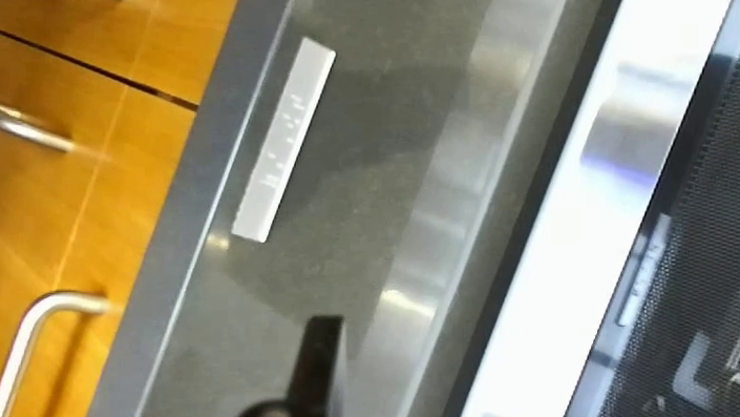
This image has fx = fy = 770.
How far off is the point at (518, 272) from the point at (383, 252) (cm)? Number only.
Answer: 8.1
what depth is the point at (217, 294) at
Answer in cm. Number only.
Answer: 26.7
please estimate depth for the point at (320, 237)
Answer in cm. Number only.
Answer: 29.3
